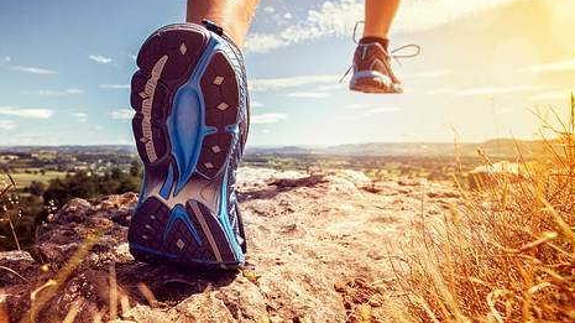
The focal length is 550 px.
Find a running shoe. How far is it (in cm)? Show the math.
Location: (189, 147)
Opposite edges: (189, 24), (189, 266)
Span in pixels = 266 - 24 = 242 px
Actual span ≈ 27.0 cm
Depth = focal length · actual span / span in pixels = 550 · 27.0 / 242 = 61.4 cm
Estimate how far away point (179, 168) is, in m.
0.614
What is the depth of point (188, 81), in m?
0.608
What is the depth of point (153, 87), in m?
0.614
